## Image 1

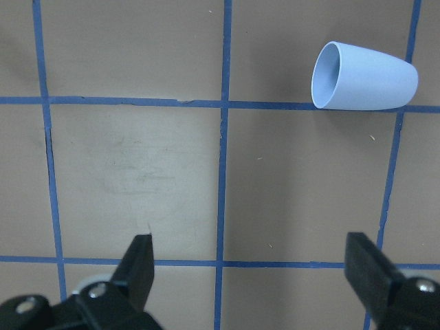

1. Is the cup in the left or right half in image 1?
Right.
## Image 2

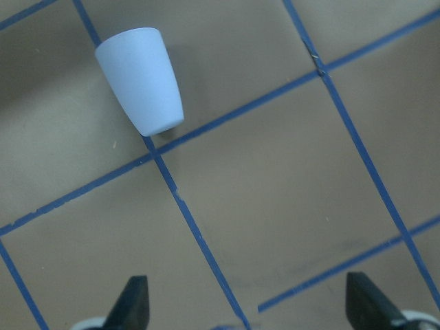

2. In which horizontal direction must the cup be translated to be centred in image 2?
Right.
